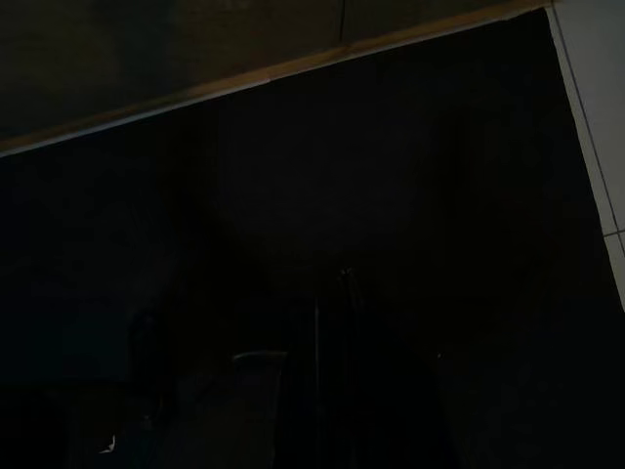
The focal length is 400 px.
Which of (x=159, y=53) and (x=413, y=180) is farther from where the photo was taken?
(x=413, y=180)

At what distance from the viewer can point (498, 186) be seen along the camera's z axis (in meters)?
0.63

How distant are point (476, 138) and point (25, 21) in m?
0.59

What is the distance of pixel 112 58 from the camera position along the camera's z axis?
454mm

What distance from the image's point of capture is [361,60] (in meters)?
0.64

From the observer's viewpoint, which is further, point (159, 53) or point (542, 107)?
point (542, 107)

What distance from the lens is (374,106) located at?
0.64 metres

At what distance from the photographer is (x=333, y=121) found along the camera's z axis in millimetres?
648

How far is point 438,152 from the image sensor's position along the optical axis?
0.64 m

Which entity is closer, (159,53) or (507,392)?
(159,53)

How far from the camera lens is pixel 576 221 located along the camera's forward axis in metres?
0.62

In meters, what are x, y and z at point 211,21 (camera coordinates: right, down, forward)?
(-0.108, -0.227, 0.432)

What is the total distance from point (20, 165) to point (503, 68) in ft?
2.71

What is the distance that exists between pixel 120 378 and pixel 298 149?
0.48 m

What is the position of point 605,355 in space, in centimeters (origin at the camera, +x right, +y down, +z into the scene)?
(45.4, 19.4, 60.3)

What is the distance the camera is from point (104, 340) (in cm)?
66.2

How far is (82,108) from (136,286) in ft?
0.94

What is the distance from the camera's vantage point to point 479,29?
2.077ft

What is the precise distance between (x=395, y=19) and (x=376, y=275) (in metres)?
0.37

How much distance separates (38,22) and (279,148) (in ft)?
1.16

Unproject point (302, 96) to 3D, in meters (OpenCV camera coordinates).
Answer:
(-0.013, -0.217, 0.651)
